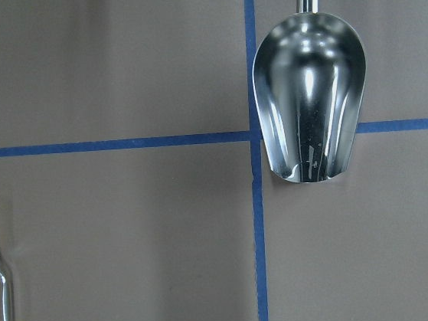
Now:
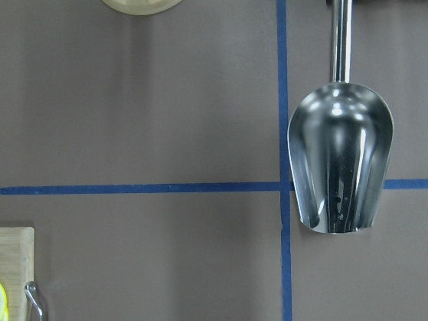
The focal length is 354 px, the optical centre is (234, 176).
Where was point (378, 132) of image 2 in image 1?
[350, 67]
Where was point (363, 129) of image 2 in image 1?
[335, 66]
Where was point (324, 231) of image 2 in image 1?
[296, 181]
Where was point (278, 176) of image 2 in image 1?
[247, 125]
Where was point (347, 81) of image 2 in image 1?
[315, 11]
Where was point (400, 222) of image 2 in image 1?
[378, 168]
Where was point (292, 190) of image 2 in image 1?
[262, 138]
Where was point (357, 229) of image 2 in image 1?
[331, 176]
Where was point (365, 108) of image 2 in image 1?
[336, 42]
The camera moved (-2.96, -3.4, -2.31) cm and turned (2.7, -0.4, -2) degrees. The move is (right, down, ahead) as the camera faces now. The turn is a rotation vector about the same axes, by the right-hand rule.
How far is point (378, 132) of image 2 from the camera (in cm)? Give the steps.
Match in image 1: (350, 67)
Lens distortion: small
Corrected for the turn = (350, 67) rotated by (-2.7, 0.4, 2) degrees = (355, 89)
Shift in y = 89 - 132 = -43 px
Pixels from centre = 89 - 176 = -87 px
Depth = (focal length * move down - pixels from centre * move ahead) / shift = (354 * (-3.4) - (-87) * (-2.31)) / (-43) = (-1203.6 - 200.97) / (-43) = -1404.57 / (-43) = 32.7 cm
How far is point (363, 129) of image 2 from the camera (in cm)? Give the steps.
Match in image 1: (335, 66)
Lens distortion: small
Corrected for the turn = (335, 66) rotated by (-2.7, 0.4, 2) degrees = (340, 87)
Shift in y = 87 - 129 = -42 px
Pixels from centre = 87 - 176 = -89 px
Depth = (focal length * move down - pixels from centre * move ahead) / shift = (354 * (-3.4) - (-89) * (-2.31)) / (-42) = (-1203.6 - 205.59) / (-42) = -1409.19 / (-42) = 33.6 cm
